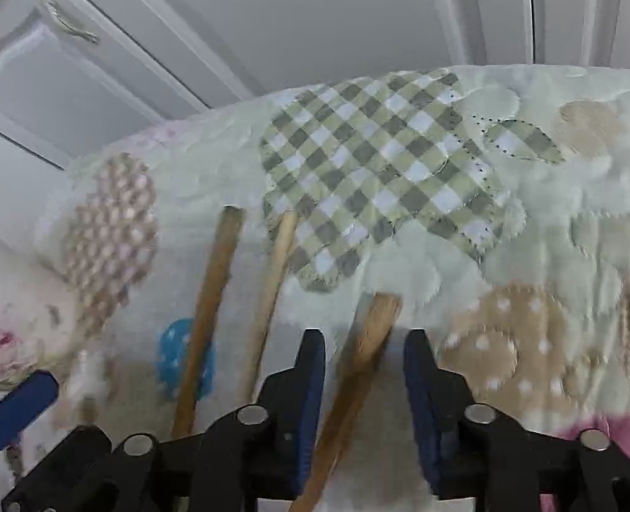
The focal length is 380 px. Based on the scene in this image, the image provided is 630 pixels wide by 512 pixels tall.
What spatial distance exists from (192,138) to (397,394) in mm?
178

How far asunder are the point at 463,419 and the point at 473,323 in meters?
0.046

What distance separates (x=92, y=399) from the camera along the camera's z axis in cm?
19.4

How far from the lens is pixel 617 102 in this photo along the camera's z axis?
105mm

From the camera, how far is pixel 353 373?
0.127m

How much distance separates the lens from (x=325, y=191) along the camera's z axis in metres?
0.155

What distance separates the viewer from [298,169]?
6.49 inches

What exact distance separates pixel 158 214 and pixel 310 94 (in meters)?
0.107

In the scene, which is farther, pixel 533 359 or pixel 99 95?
pixel 99 95

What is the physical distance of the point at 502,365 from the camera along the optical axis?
0.349 feet

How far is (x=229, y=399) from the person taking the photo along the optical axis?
0.489ft

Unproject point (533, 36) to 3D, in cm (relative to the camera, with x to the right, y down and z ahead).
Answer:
(23.4, -24.4, 31.7)

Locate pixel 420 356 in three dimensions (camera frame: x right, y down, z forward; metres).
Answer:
(0.029, 0.029, 0.102)

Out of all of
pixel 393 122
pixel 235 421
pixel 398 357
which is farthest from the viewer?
pixel 393 122

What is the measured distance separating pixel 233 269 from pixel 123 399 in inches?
4.01

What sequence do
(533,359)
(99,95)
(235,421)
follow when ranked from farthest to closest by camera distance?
(99,95) > (533,359) > (235,421)

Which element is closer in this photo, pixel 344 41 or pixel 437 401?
pixel 437 401

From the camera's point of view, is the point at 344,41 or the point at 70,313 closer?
the point at 70,313

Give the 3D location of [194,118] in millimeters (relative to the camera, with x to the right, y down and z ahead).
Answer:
(-77, -84, 217)

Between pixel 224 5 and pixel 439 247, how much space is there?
36.3 centimetres

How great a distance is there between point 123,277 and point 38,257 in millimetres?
149

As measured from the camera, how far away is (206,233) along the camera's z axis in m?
0.181

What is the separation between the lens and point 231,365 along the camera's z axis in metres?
0.153
